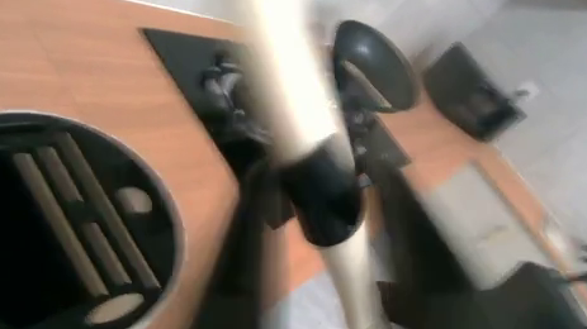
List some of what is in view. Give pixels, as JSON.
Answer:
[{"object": "handle", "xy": [283, 71]}]

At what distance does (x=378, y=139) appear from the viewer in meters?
1.054

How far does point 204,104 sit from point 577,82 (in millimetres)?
1584

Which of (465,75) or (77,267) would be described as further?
(465,75)

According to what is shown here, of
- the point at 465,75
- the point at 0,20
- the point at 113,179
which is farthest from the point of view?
the point at 465,75

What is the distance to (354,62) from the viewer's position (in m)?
1.061

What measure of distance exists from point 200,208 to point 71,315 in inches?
15.17

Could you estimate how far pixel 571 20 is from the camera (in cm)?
161.7

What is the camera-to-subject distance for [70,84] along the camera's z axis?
0.540 meters

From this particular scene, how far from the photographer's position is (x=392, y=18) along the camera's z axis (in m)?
1.330

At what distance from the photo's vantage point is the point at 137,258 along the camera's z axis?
219mm

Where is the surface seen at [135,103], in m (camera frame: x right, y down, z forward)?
(-0.231, -0.088, 0.603)

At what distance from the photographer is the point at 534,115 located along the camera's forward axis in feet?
5.692

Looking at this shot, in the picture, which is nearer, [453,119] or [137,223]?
[137,223]

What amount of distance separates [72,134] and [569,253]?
195.7cm

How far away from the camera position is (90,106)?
540mm

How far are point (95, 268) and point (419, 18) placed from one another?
4.779ft

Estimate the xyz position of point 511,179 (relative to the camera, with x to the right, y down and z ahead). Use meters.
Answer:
(0.922, 0.063, 1.743)
